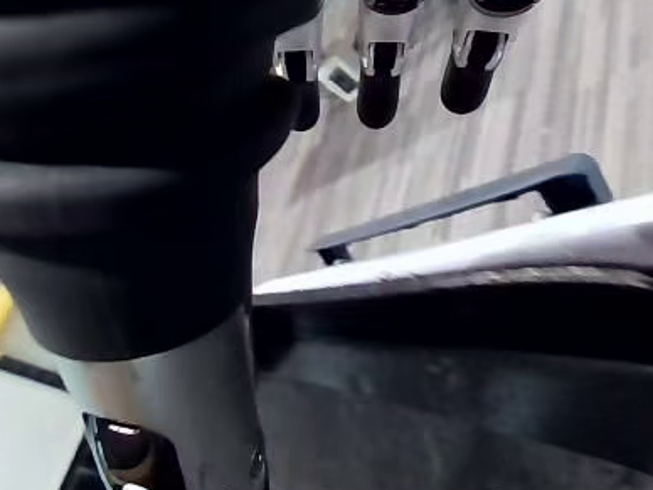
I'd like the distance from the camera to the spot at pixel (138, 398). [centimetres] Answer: about 6.8 centimetres
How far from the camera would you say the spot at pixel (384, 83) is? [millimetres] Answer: about 166 millimetres
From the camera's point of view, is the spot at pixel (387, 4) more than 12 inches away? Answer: no
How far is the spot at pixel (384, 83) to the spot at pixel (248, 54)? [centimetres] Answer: about 11.7 centimetres
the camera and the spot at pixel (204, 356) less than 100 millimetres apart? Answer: yes
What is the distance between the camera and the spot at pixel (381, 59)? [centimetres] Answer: about 15.6 centimetres
